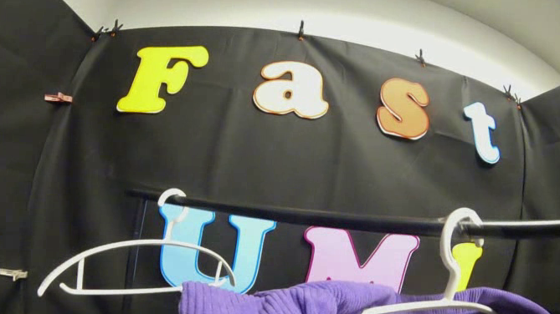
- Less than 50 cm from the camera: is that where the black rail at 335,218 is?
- Yes
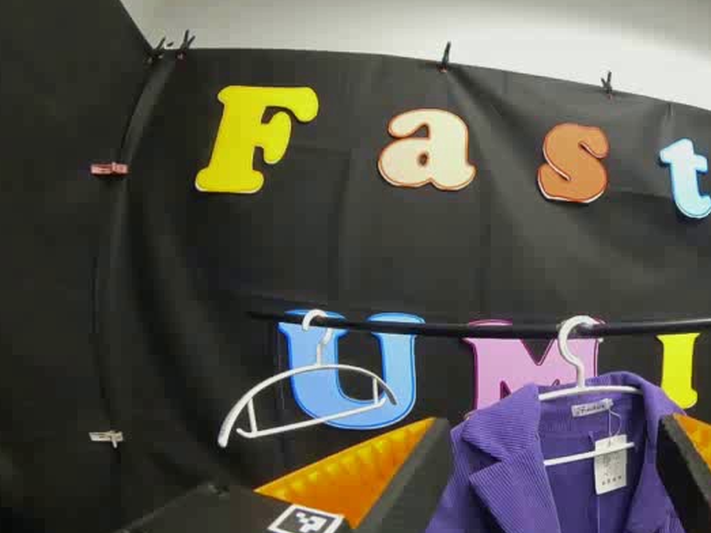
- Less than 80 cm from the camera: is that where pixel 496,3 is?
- No
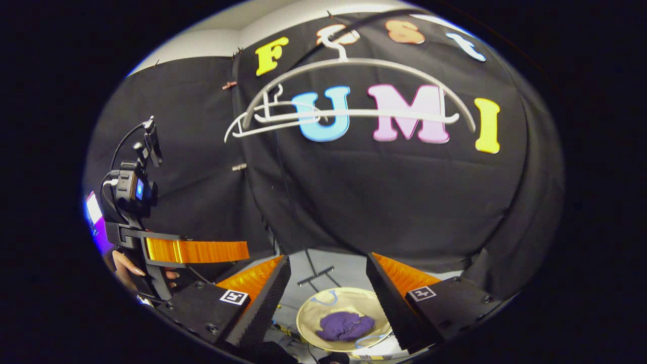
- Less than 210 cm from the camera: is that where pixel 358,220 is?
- Yes
